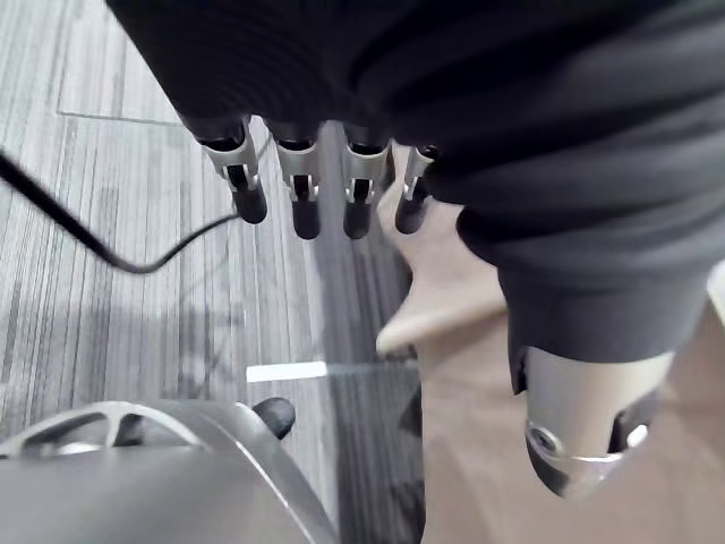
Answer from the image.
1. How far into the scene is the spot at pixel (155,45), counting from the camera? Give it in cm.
7 centimetres, roughly.
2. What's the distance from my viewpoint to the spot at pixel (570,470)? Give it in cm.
8 centimetres or so.
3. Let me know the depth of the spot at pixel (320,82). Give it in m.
That's 0.07 metres.
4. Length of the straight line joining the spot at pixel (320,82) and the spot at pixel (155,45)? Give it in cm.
Approximately 3 centimetres.
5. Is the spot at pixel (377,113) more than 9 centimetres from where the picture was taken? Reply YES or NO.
NO
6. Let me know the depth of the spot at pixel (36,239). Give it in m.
It's roughly 0.53 metres from the lens.
